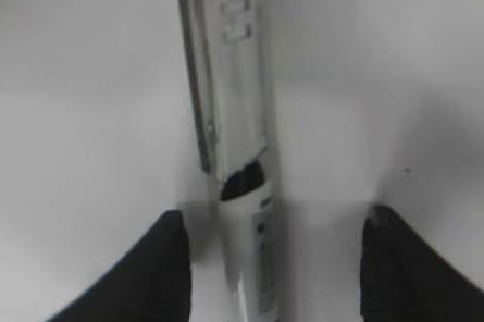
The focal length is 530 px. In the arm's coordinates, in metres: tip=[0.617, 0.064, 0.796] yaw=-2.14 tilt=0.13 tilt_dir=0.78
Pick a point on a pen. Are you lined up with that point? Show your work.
Pen: at (237, 199)
Going straight down, the gripper lands at: (272, 224)
Offset right in the image ≈ -0.006 m
Offset up in the image ≈ 0.011 m
Image right, in the arm's axes = (cos(yaw), sin(yaw)) = (cos(-2.14), sin(-2.14)) = (-0.539, -0.842)
Image up, in the arm's axes = (-sin(yaw), cos(yaw)) = (0.842, -0.539)
Move = offset right · image right + offset up · image up = -0.006 · (-0.539, -0.842) + 0.011 · (0.842, -0.539) = (0.012, -0.001) m
New position = tip + move = (0.617, 0.064) + (0.012, -0.001) = (0.629, 0.063) m
Distance to move = √(0.012² + (-0.001)²) = 0.012 m
Lined up (within 0.02 m)? 0.012 < 0.02, so yes
